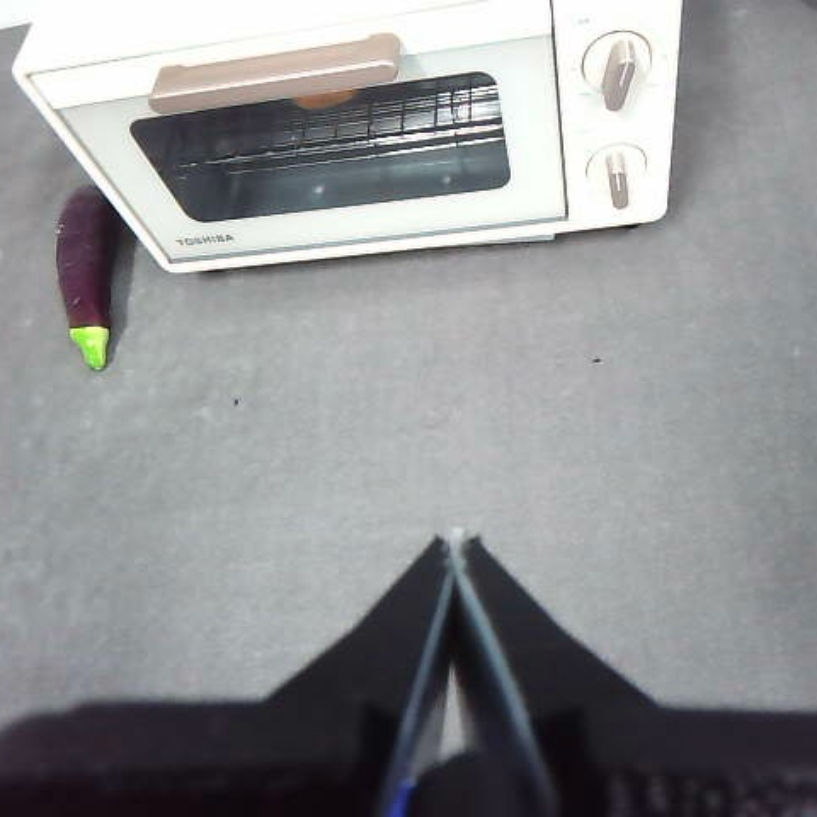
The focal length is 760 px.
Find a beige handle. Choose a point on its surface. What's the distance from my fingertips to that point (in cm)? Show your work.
Where the fingertips would meet: pixel (460, 554), depth ≈ 13.4 cm
Beige handle: pixel (276, 74), depth ≈ 39.4 cm
Ahead = object depth − fingertip depth = 39.4 − 13.4 = 26.0 cm
Right of the fingertips ≈ -9.4 cm
Down from the fingertips ≈ -19.6 cm
Distance = √(ahead² + right² + down²) = √(26.0² + (-9.4)² + (-19.6)²) = 33.9 cm
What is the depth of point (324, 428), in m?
0.506
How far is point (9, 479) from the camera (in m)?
0.524
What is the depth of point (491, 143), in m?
0.465
